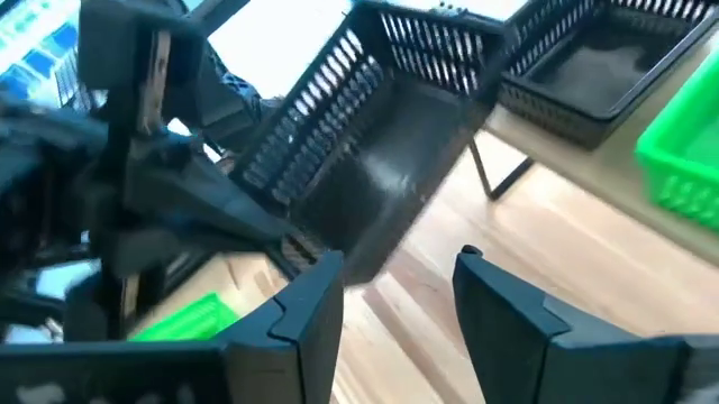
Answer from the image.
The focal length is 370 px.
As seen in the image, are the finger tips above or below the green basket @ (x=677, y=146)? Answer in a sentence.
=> In the image, the finger tips are below the green basket @ (x=677, y=146).
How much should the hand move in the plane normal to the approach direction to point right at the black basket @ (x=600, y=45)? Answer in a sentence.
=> Move 0.185 m right and 0.073 m up to align with the black basket @ (x=600, y=45).
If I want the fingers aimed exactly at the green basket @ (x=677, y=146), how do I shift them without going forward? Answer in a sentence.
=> Jog 0.176 m right and 0.012 m up.
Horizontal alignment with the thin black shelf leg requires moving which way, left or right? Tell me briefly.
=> Looks like right.
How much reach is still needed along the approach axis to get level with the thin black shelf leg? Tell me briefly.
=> 0.317 m forward.
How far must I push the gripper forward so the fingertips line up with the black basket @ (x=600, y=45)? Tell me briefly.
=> Estimated 0.232 m.
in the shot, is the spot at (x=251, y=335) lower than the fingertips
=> Yes.
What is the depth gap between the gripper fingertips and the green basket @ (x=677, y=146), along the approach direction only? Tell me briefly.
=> About 0.118 m, forward only.
